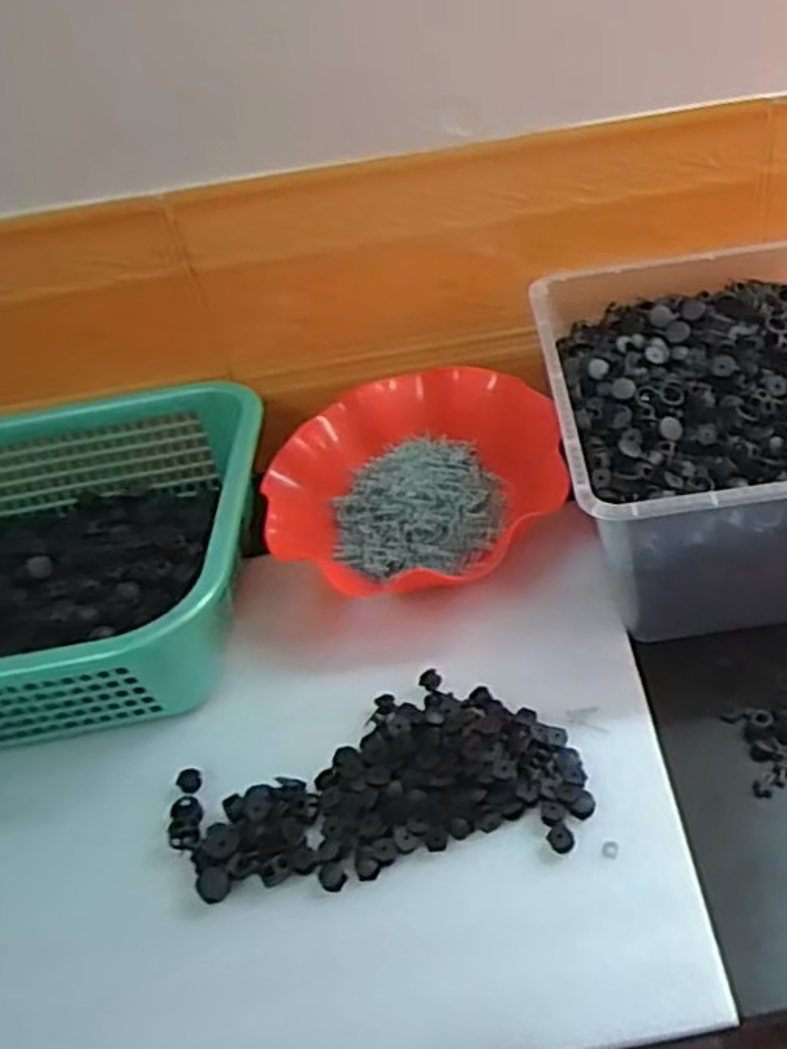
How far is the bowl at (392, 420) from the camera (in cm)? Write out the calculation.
Endpoints: (261, 482), (569, 482)
True size ≈ 23.7 cm
Size in the image = 569 - 261 = 308 px
Focal length ≈ 870 px
Depth = focal length × true size / size in the image = 870 × 23.7 / 308 = 66.9 cm
